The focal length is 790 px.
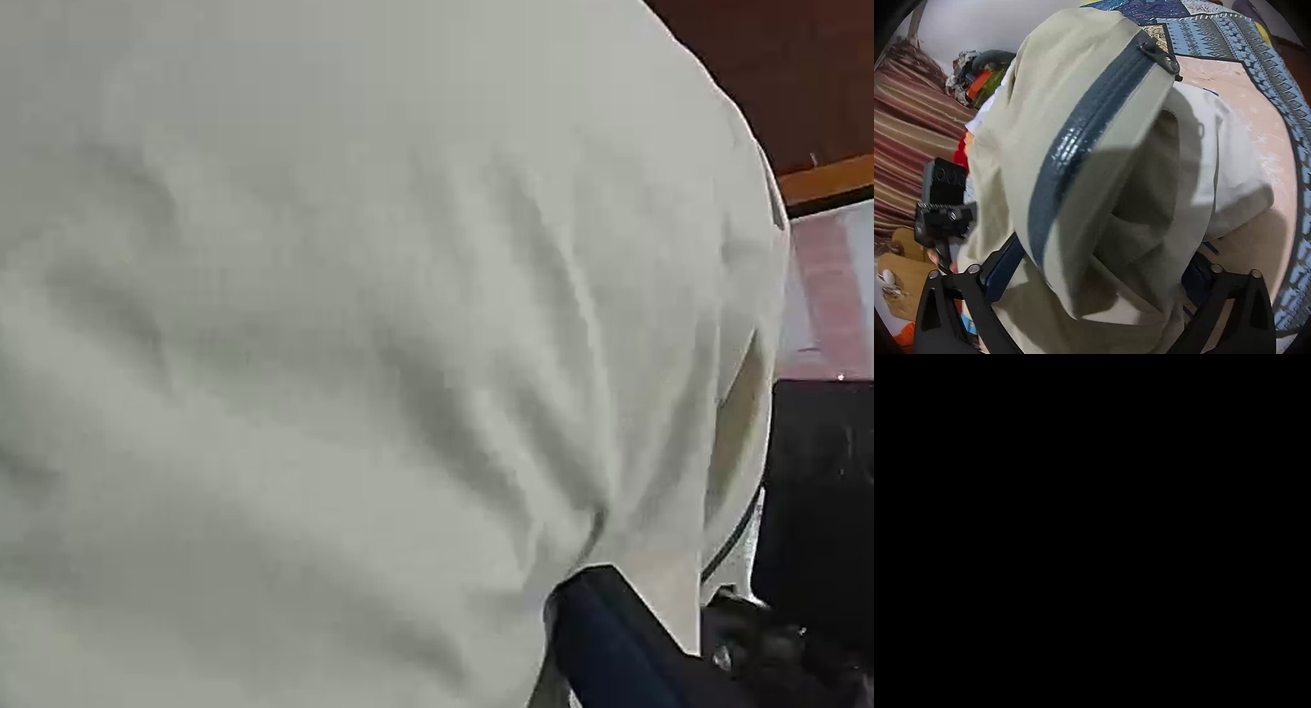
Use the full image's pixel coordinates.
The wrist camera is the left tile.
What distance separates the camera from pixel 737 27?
1.928 m

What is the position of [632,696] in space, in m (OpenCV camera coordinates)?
(0.028, 0.044, 0.094)

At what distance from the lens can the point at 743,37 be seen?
192.4 centimetres

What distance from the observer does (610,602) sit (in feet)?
0.345

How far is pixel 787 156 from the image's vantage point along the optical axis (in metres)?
1.888

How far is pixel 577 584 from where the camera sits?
0.111 m

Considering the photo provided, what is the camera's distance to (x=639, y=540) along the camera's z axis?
0.416ft

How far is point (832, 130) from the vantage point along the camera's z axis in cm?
183.6

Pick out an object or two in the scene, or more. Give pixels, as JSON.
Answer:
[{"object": "large beige jacket", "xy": [201, 323]}]

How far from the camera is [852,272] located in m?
1.231
